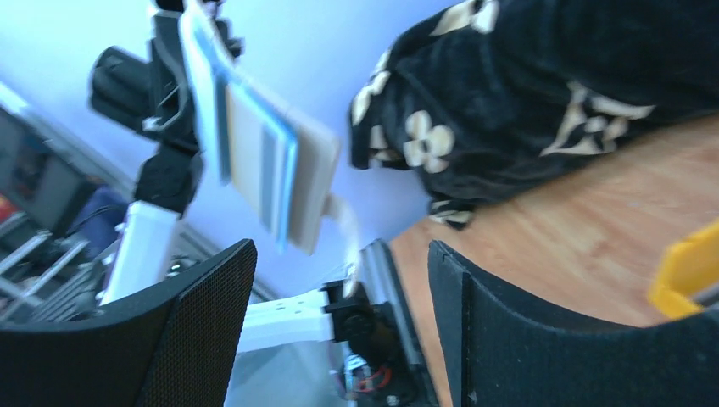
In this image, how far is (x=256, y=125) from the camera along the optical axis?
18.3 cm

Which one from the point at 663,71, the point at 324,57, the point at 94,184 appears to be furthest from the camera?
the point at 324,57

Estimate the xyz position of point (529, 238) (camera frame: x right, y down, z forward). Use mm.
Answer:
(269, 58, 564)

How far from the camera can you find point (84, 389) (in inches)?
2.31

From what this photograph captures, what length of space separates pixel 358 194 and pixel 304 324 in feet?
1.177

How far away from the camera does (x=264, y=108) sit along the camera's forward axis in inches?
6.88

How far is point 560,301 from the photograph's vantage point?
460mm

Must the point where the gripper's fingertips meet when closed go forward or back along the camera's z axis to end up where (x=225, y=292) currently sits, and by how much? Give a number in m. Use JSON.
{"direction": "back", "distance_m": 0.034}

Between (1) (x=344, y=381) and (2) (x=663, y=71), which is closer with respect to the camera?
(2) (x=663, y=71)

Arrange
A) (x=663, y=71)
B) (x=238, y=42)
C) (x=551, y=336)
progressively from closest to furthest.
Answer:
1. (x=551, y=336)
2. (x=238, y=42)
3. (x=663, y=71)

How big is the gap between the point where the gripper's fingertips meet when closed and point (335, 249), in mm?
719

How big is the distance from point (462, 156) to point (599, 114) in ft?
0.619

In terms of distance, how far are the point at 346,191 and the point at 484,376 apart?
0.715 metres

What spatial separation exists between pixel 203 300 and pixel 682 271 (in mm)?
434

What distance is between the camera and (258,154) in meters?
0.194

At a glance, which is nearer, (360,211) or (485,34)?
(485,34)

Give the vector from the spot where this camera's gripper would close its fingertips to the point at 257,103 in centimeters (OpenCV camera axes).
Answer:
(-4.2, -6.7, 2.9)

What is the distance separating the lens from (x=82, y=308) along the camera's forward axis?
1.823 feet

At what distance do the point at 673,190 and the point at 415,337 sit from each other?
407 millimetres

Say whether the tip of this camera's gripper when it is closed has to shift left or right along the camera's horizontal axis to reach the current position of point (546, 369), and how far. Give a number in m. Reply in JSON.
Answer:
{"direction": "right", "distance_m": 0.037}

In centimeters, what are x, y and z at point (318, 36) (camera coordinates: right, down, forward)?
(-6.8, -29.6, 65.5)

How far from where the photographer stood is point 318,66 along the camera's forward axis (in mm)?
677

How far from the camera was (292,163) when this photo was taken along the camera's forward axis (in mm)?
172

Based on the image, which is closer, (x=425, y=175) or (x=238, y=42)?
(x=238, y=42)

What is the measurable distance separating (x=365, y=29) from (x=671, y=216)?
0.539 metres

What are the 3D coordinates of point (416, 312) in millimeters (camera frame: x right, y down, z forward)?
(102, 187, 613)

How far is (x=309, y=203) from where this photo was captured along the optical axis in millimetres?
194
